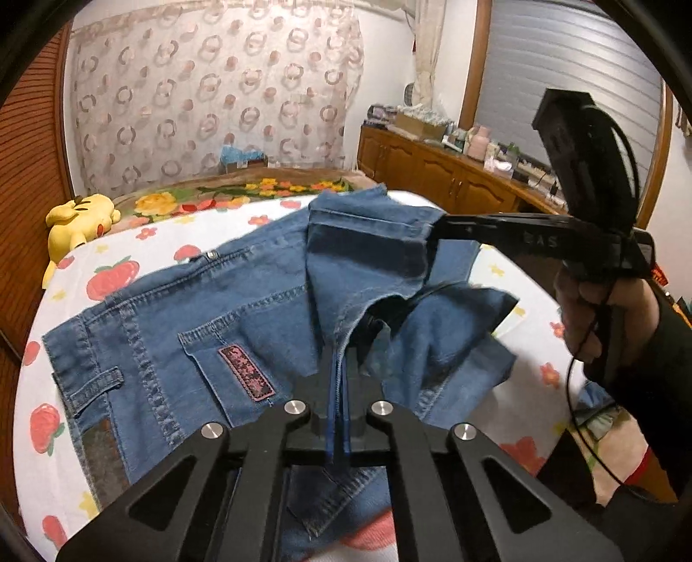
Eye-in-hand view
Does this frame include the jeans? Answer: yes
What depth does the camera see the point at 414,294 at? Roughly is fine. Spell it out. Answer: seven inches
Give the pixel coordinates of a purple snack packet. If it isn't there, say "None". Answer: None
In this picture, how far from the camera is the bed seen at 130,242? Roughly is fine. Spell it out. If it isn't there, say "None". Answer: twelve inches
